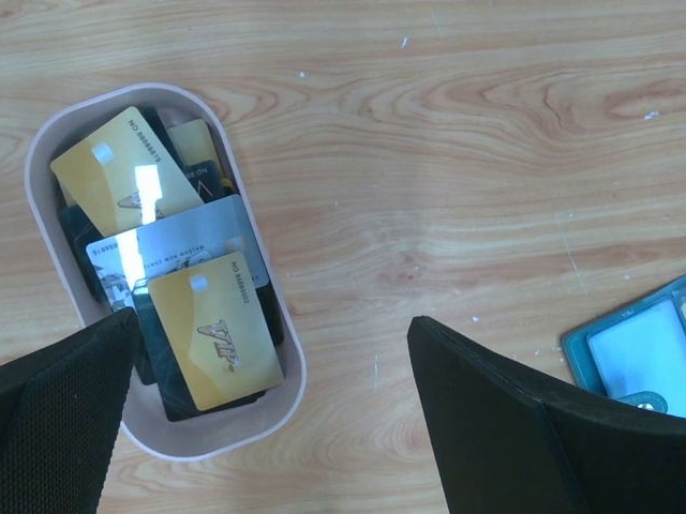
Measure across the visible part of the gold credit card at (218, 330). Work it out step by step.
Real size ~ 5.3 cm
Endpoints: (172, 346), (263, 316)
Apparent size = sqrt((263 - 172)**2 + (346 - 316)**2) = 96 px
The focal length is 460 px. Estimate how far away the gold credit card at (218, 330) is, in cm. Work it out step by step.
Distance from the camera = focal length * real size / apparent size = 460 * 5.3 / 96 = 25.4 cm
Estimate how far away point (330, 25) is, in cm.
27.0
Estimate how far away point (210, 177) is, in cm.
24.6
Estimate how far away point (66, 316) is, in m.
0.27
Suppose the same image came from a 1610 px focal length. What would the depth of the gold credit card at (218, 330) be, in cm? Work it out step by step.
Distance from the camera = focal length * real size / apparent size = 1610 * 5.3 / 96 = 88.9 cm
